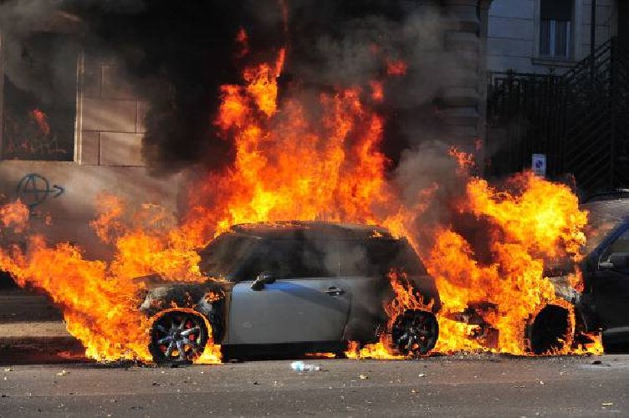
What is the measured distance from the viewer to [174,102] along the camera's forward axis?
13258 mm

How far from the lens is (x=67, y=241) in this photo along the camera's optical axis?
14.6m

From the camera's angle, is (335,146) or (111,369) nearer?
(111,369)

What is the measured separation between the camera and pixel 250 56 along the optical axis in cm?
1273

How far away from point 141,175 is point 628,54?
30.4 ft

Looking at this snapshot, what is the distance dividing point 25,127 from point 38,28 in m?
1.64

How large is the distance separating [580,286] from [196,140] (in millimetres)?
5538

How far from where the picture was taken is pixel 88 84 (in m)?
14.9

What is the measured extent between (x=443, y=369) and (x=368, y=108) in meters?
4.99

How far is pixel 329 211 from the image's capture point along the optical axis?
38.9 ft

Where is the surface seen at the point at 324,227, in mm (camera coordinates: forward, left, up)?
(9469, -98, -176)

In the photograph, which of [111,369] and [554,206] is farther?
[554,206]

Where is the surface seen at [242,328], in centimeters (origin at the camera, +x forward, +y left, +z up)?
(875, 63, -104)

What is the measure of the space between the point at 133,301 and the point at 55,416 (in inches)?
86.7

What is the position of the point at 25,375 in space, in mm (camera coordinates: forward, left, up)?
(8172, 2337, -1349)

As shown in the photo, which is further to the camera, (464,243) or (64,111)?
(64,111)

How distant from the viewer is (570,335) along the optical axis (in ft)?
31.7

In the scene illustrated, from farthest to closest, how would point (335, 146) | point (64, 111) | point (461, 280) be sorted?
point (64, 111) > point (335, 146) > point (461, 280)

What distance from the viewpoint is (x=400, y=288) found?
30.6 feet

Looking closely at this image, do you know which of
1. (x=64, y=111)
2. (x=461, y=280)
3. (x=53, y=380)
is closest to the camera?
(x=53, y=380)

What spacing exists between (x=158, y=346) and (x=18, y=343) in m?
2.60

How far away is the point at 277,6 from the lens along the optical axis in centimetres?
1284

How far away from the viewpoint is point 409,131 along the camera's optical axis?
13.5 m
